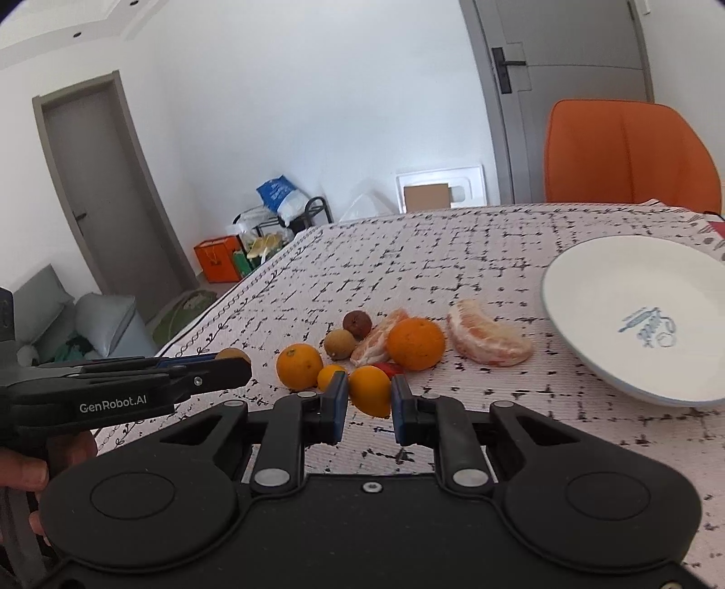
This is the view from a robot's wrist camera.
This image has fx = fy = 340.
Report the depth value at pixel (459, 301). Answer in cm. 29.5 cm
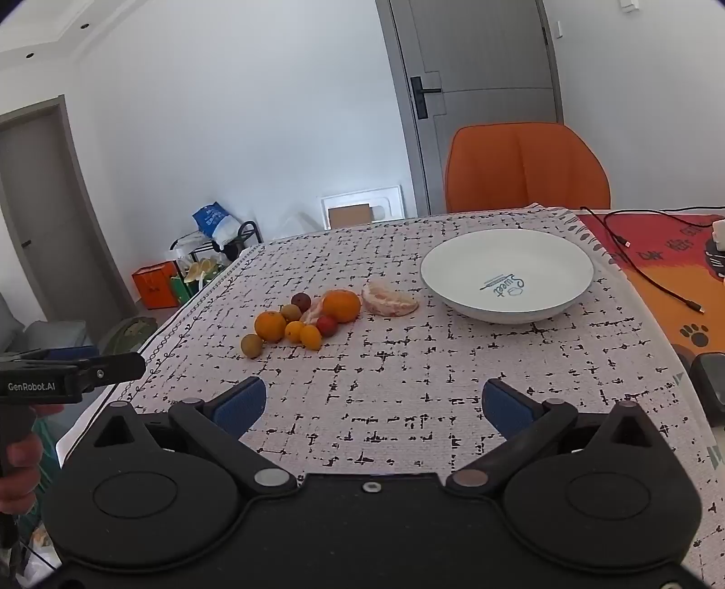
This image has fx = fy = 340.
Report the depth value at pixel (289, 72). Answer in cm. 153.8 cm
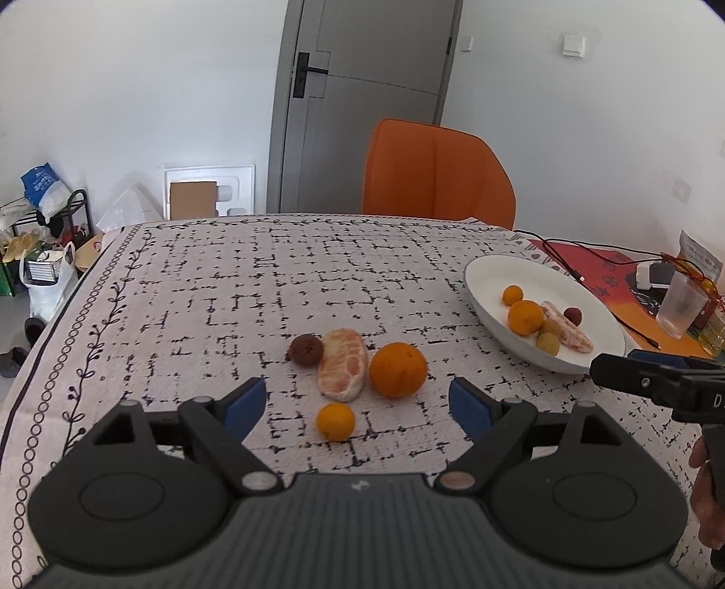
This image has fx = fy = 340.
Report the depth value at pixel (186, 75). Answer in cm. 115.6 cm
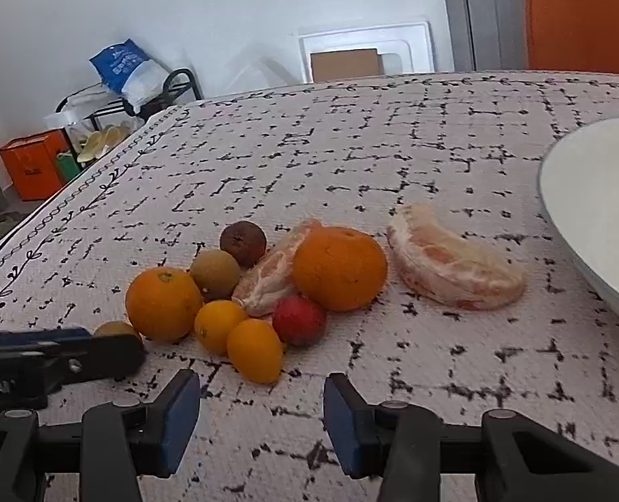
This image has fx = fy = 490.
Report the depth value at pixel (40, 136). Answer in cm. 218.2 cm
